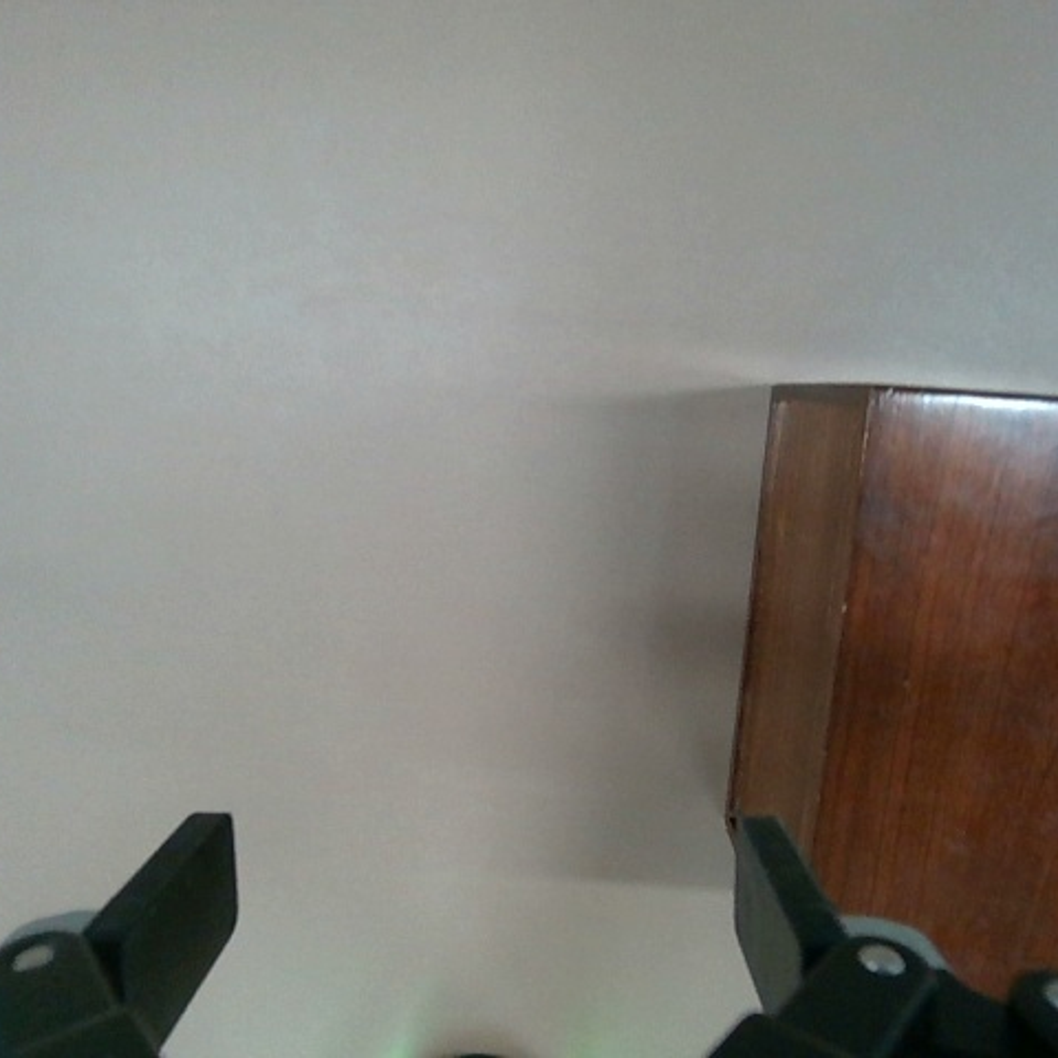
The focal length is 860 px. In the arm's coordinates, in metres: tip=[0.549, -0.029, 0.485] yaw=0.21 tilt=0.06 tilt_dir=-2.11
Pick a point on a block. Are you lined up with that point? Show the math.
Block: at (988, 715)
Spot straight below the gripper: (552, 533)
Gap right in the image ≈ 0.231 m
Gap up in the image ≈ -0.072 m
Image right, in the arm's axes = (cos(yaw), sin(yaw)) = (cos(0.21), sin(0.21)) = (0.978, 0.208)
Image up, in the arm's axes = (-sin(yaw), cos(yaw)) = (-0.208, 0.978)
Move = gap right × image right + gap up × image up = 0.231 × (0.978, 0.208) + (-0.072) × (-0.208, 0.978) = (0.241, -0.022) m
New position = tip + move = (0.549, -0.029) + (0.241, -0.022) = (0.790, -0.051) m
Distance to move = √(0.241² + (-0.022)²) = 0.242 m
Lined up (within 0.02 m)? 0.242 ≥ 0.02, so no
